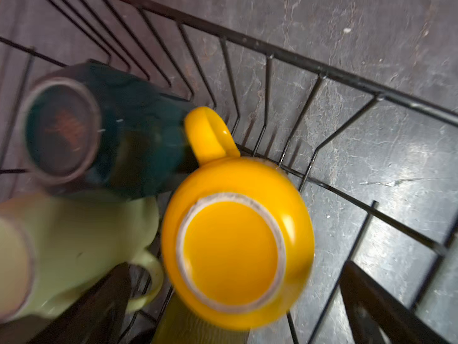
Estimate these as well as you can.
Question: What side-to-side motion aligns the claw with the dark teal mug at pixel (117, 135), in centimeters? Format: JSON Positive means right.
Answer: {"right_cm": -5.5}

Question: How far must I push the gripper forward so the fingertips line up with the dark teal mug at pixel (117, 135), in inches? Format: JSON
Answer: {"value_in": 1.2}

